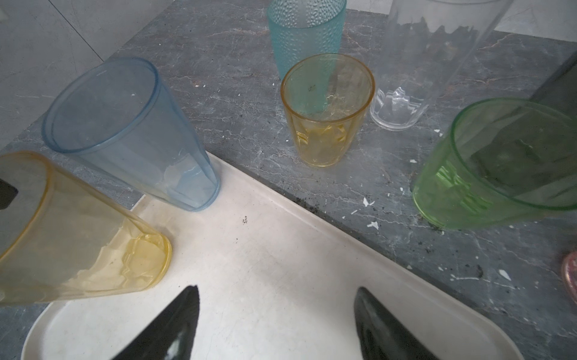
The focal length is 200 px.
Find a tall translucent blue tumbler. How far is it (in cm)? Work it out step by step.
Position in the image: (137, 125)
Opposite edges: (120, 179), (164, 84)
Size in pixels = √((164 − 120)² + (179 − 84)²) = 105 px
True size ≈ 7.1 cm
Depth = focal length × true size / size in pixels = 200 × 7.1 / 105 = 13.5 cm
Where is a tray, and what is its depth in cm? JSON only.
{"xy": [277, 269], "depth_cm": 20.7}
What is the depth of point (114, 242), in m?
0.161
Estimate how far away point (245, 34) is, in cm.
39.8
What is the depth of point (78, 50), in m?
0.465
